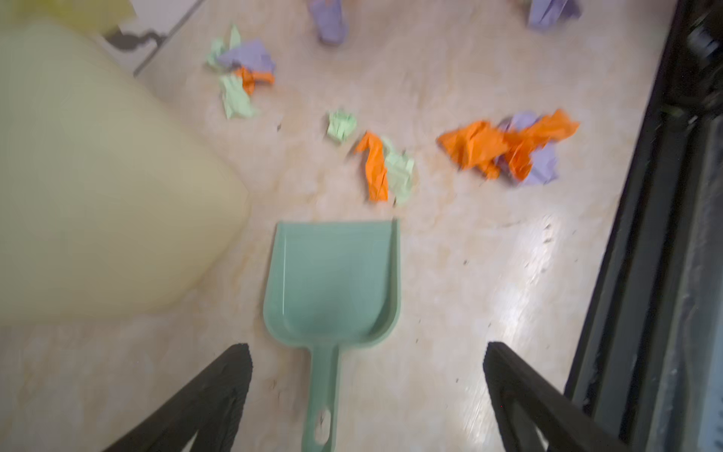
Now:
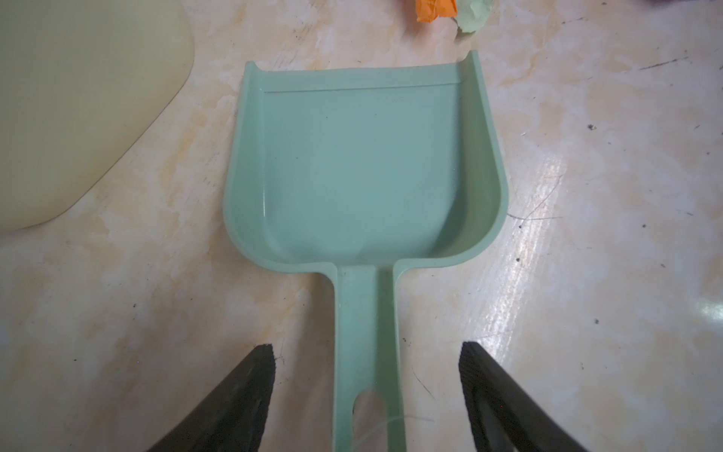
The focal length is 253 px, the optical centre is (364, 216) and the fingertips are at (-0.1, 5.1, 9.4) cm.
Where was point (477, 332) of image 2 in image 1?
[391, 382]
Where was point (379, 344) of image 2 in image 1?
[329, 387]
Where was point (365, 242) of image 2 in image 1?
[333, 328]
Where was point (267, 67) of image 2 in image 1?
[290, 219]
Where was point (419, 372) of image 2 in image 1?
[358, 402]
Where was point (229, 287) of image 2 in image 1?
[263, 347]
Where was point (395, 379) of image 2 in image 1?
[335, 403]
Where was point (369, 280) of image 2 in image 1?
[329, 352]
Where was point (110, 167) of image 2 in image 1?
[204, 274]
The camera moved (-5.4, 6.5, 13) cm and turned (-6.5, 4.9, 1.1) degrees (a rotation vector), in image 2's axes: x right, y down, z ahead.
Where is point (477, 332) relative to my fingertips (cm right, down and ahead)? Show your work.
In image 1: (391, 382)
Lens distortion: small
Corrected for the turn = (391, 382) rotated by (6.5, -4.9, -1.1) degrees = (371, 343)
Disparity in x = 371 - 477 = -106 px
Pixels from centre = 371 - 364 = 7 px
Depth = (focal length × move right - pixels from centre × move ahead) / disparity = (253 × (-5.4) - 7 × 13) / (-106) = (-1366.2 - 91) / (-106) = -1457.2 / (-106) = 13.7 cm
Right of the camera ≈ 6.2 cm
Down from the camera ≈ 5.9 cm
Offset = (right, down, depth) - fingertips = (6.2, 5.9, 13.7) - (-0.1, 5.1, 9.4) = (6.3, 0.8, 4.3) cm
Is that point where the fingertips would close? no
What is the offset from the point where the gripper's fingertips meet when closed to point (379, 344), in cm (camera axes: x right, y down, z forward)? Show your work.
In image 1: (329, 387)
Lens distortion: small
Corrected for the turn = (329, 387) rotated by (6.5, -4.9, -1.1) degrees = (313, 351)
Disparity in x = 313 - 379 = -66 px
Pixels from centre = 313 - 364 = -51 px
Depth = (focal length × move right - pixels from centre × move ahead) / disparity = (253 × (-5.4) - (-51) × 13) / (-66) = (-1366.2 - (-663)) / (-66) = -703.2 / (-66) = 10.7 cm
Right of the camera ≈ 0.7 cm
Down from the camera ≈ 5.1 cm
Offset = (right, down, depth) - fingertips = (0.7, 5.1, 10.7) - (-0.1, 5.1, 9.4) = (0.8, 0.0, 1.3) cm
Is that point where the fingertips would close? maybe
